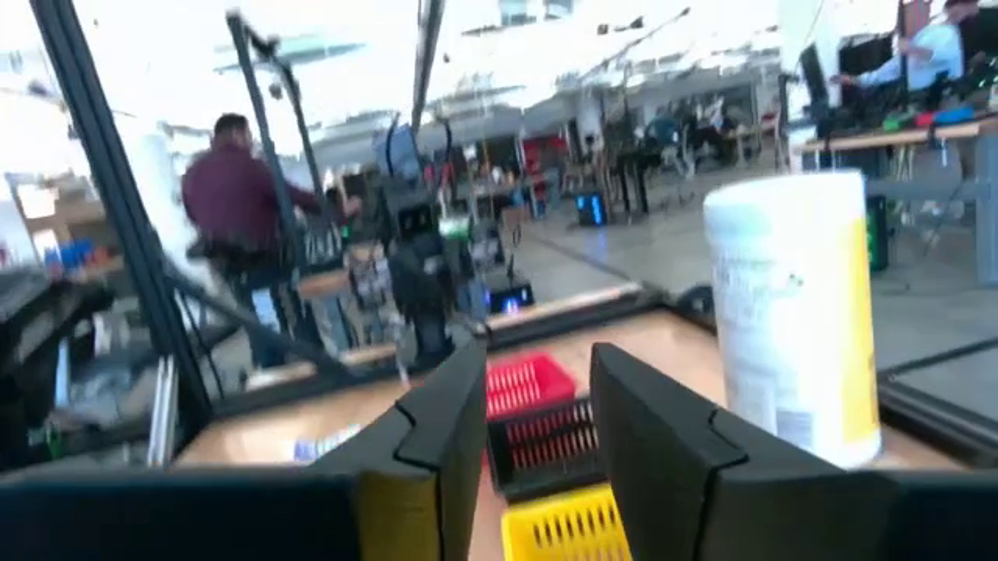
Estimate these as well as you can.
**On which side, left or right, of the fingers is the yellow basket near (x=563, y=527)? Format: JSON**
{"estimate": "right"}

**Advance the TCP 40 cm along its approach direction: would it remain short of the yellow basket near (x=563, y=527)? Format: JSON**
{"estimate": false}

